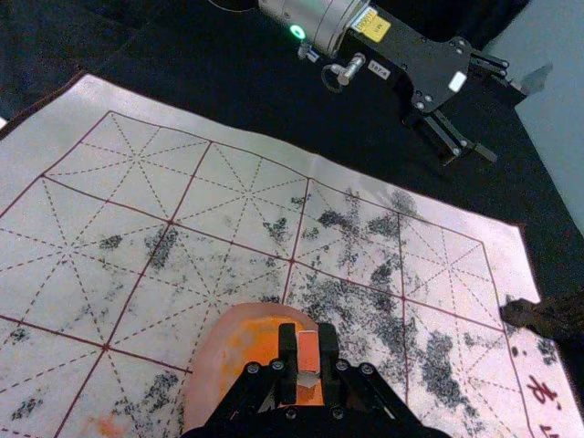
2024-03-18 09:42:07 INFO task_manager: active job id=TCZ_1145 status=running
1. Tell me the distance from the viewpoint to point [505, 191]. Report lengths in centimeters.
about 45 cm
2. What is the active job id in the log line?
TCZ_1145
3. Out of the point at pixel [205, 374] and the point at pixel [308, 352], which is closer in?
the point at pixel [308, 352]
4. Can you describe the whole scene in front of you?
A white sheet with a red grid and dashed guide lines lies on a black surface, marked with dark smudges. A second robot arm with an open gripper reaches in from the top, and my own dark gripper is at the bottom, near a rounded orange and pink object.
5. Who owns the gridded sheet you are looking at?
I can't tell from the photo who owns the sheet.
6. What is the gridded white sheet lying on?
The gridded white sheet is lying on a black surface.
7. How much distance lies between point [505, 191] and point [172, 113], point to point (centimeters)?
about 40 cm
